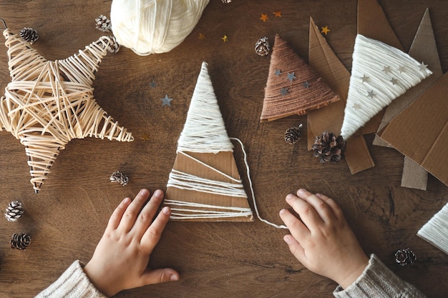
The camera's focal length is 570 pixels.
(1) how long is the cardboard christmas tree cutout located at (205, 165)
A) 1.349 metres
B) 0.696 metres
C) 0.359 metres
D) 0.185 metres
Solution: D
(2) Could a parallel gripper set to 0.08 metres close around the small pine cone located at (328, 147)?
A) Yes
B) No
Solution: A
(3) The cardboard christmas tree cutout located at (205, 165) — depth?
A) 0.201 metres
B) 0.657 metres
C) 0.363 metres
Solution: B
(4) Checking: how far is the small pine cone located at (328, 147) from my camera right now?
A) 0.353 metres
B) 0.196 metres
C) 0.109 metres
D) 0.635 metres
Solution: D
